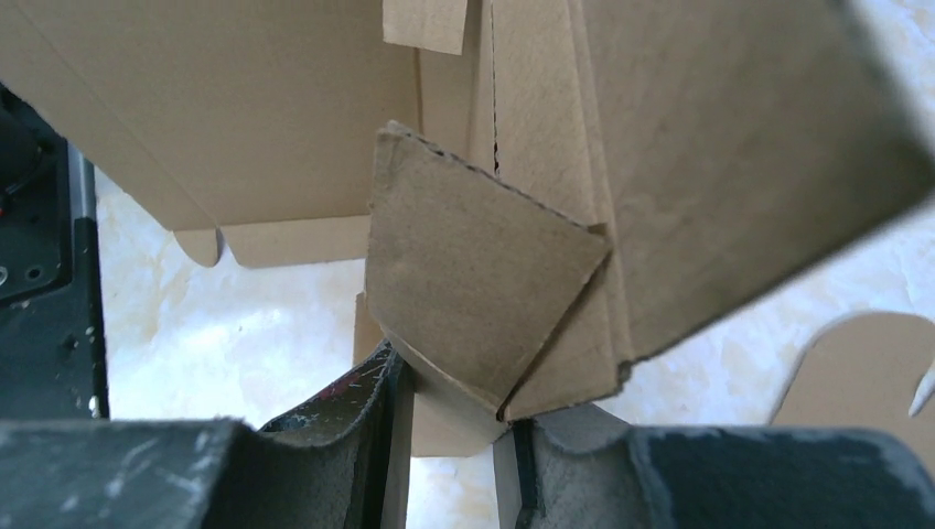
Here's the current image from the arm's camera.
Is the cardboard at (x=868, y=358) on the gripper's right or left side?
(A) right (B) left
A
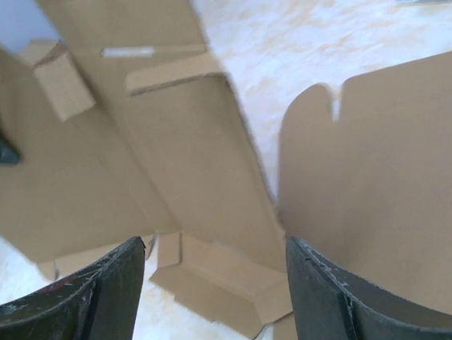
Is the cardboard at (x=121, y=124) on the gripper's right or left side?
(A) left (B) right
A
